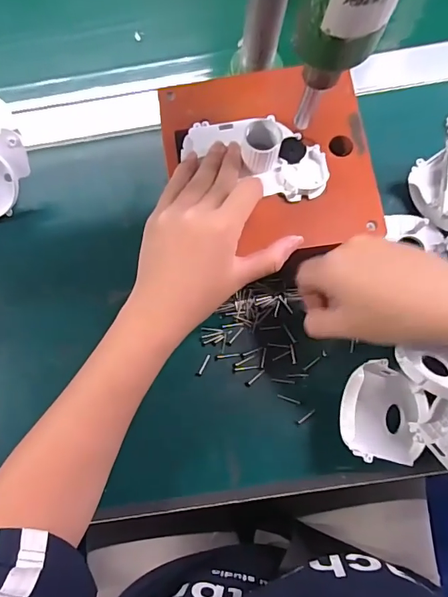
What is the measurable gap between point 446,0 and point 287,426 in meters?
0.978

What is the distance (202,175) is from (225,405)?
18.2cm

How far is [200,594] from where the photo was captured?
285 mm

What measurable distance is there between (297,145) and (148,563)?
0.461 meters

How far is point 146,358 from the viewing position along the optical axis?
285 mm

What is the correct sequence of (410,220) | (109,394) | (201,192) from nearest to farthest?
(109,394), (201,192), (410,220)

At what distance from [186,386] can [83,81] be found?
0.322 metres

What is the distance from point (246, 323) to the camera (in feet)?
1.237

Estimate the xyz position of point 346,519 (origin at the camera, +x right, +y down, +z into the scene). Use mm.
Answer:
(132, 243, 460)

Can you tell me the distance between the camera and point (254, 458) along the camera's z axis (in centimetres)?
34.2

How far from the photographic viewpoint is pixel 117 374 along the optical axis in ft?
0.927

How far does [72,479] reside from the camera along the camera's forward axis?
0.274m

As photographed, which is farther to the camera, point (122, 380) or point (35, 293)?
point (35, 293)

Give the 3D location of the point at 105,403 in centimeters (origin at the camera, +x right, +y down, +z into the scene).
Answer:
(-8.2, 7.4, 28.4)

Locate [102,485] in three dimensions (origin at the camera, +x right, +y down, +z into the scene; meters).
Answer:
(-0.092, 0.142, 0.300)

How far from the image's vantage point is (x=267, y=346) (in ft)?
1.222

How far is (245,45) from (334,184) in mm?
142

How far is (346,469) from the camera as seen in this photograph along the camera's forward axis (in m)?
0.350

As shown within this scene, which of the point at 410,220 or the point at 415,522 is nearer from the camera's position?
the point at 410,220

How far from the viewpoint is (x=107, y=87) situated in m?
0.461

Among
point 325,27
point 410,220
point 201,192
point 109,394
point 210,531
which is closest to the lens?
point 325,27

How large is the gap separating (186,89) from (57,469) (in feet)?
1.006

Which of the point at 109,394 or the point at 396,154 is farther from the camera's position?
the point at 396,154
